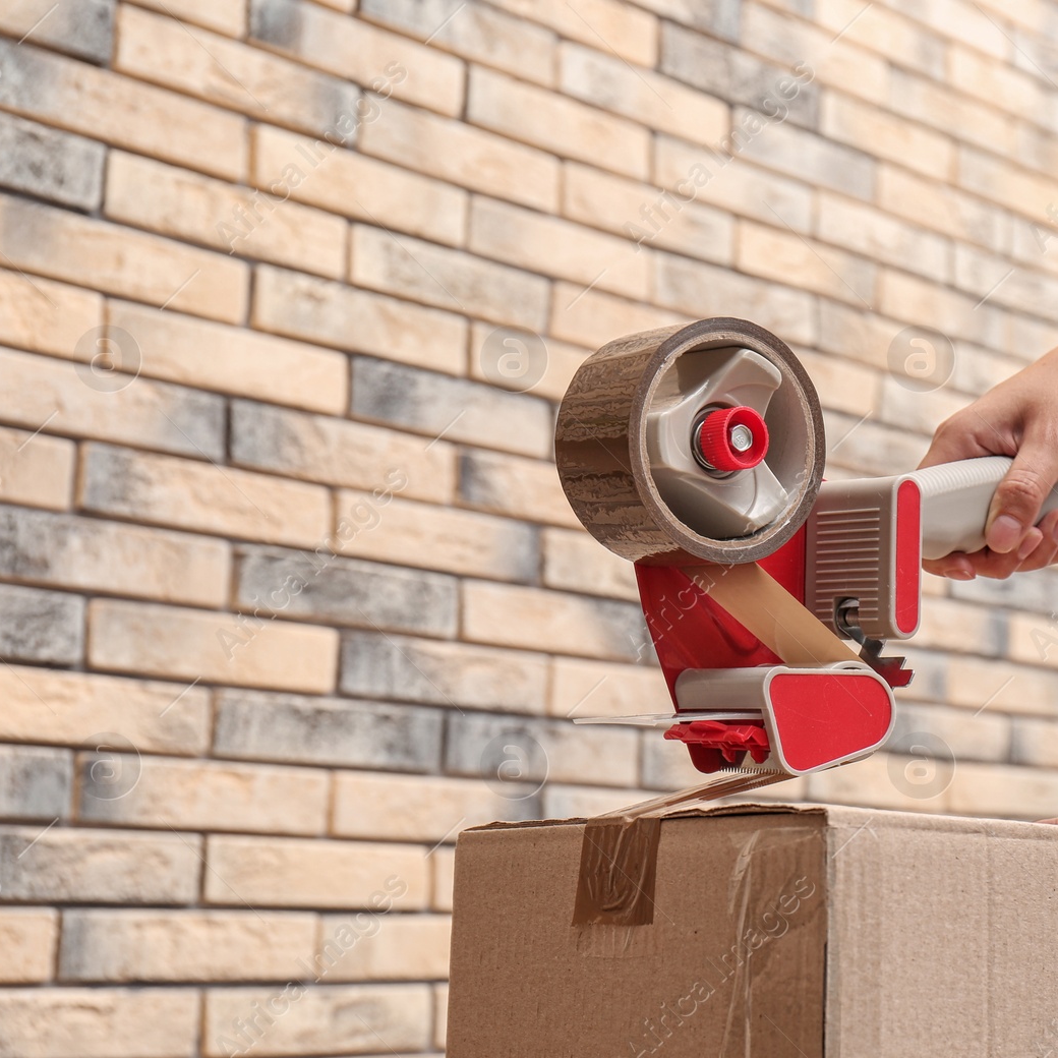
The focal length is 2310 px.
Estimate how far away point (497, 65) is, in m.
1.738
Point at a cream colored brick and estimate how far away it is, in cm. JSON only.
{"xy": [53, 1027], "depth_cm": 140.0}
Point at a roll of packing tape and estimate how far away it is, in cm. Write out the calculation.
Position in the image: (668, 434)
Endpoints: (554, 455), (824, 434)
Span in pixels = √((824 − 554)² + (455 − 434)²) = 271 px
Physical span ≈ 12.0 cm
Distance from the camera = focal length × physical span / span in pixels = 2310 × 12.0 / 271 = 102.3 cm
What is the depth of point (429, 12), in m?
1.692
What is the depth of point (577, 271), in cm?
177.8
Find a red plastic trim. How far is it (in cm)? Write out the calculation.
Position in the image: (907, 556)
Endpoints: (907, 632), (909, 482)
Span in pixels = √((909 − 907)² + (632 − 482)²) = 150 px
Physical span ≈ 7.0 cm
Distance from the camera = focal length × physical span / span in pixels = 2310 × 7.0 / 150 = 107.8 cm
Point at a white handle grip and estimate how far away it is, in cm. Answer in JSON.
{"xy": [973, 502], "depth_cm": 117.2}
